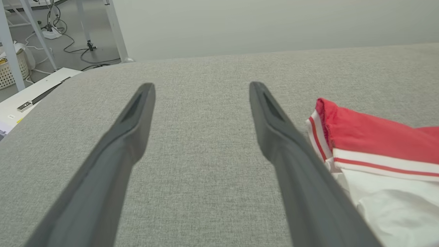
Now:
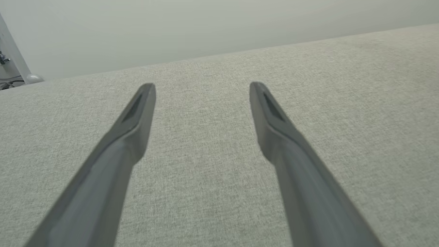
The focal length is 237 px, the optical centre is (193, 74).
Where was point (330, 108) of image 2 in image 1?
[389, 94]
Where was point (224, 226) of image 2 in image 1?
hidden
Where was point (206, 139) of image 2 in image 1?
[286, 103]
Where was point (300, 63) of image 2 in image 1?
[367, 61]
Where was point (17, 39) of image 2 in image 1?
[122, 28]
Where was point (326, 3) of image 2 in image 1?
[399, 13]
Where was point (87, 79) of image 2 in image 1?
[188, 59]
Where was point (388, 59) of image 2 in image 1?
out of view
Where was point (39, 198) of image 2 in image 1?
[174, 123]
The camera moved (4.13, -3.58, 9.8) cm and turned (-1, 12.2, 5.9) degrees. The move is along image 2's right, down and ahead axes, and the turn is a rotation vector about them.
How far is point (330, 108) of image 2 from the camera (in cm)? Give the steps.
Match in image 1: (389, 94)
Lens distortion: too large to triangulate
Depth by eye ≈ 22.6 cm
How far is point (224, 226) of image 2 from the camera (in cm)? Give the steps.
Match in image 1: hidden, so can't triangulate
Depth by eye ≈ 14.9 cm
